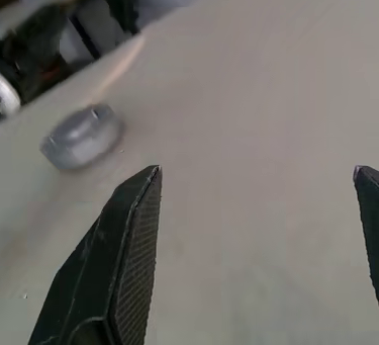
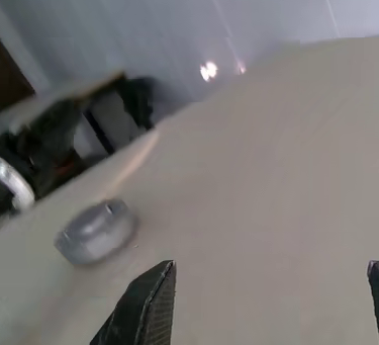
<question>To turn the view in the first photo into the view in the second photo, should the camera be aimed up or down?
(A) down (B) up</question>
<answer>B</answer>
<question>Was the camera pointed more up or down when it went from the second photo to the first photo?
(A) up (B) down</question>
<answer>B</answer>
